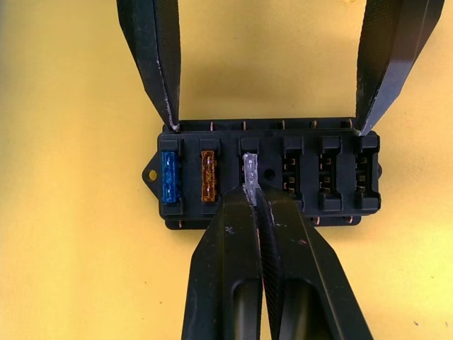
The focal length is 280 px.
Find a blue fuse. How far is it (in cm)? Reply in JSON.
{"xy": [168, 159], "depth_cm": 11.2}
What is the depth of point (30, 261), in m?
0.136
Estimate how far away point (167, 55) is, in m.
0.097
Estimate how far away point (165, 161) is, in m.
0.112
